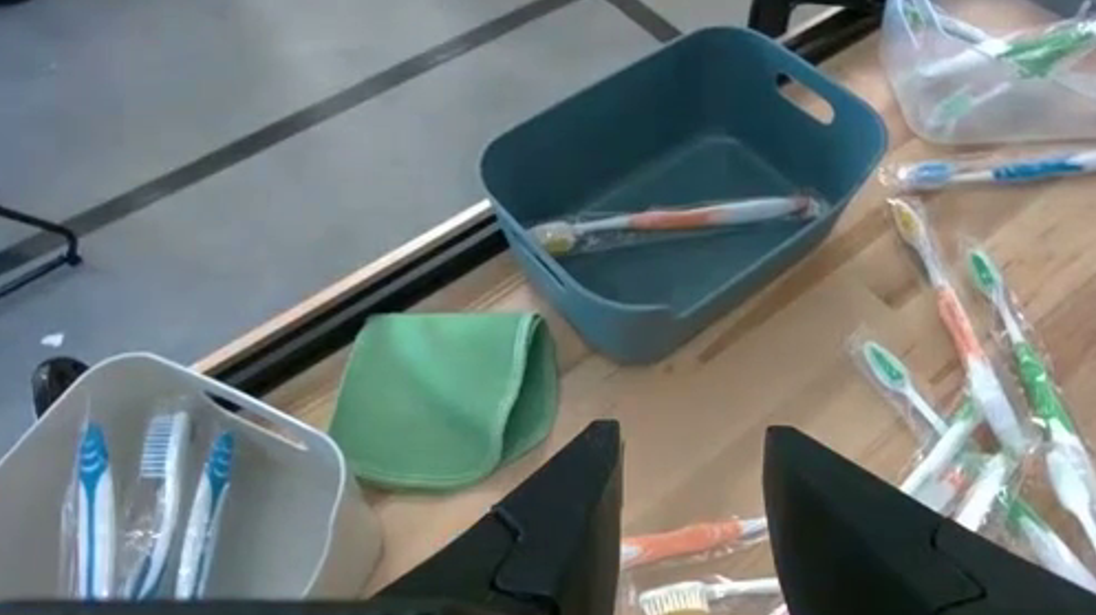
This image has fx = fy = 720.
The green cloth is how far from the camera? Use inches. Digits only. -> 14.6
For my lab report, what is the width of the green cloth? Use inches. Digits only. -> 4.4
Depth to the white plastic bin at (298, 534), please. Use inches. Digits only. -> 13.4
